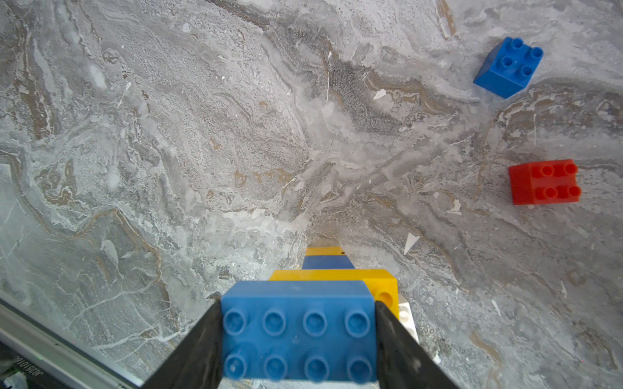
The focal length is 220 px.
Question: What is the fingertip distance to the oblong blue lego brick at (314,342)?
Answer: approximately 0.6 inches

